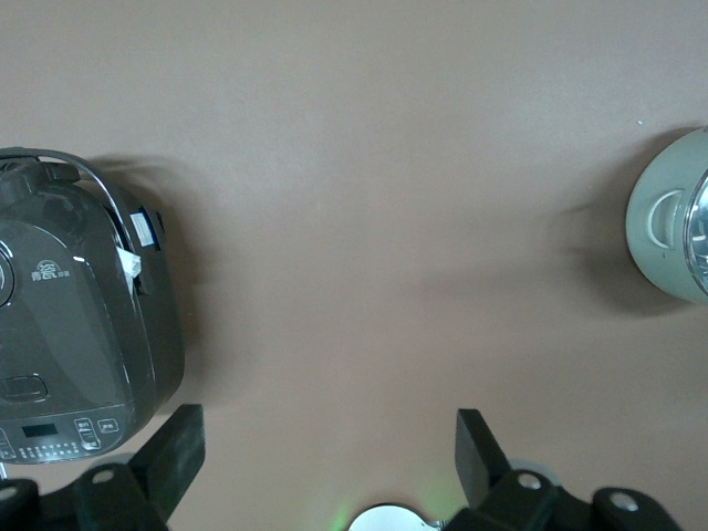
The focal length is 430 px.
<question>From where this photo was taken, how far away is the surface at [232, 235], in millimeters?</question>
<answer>650 mm.</answer>
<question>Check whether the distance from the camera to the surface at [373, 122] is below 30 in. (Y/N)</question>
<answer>Y.</answer>
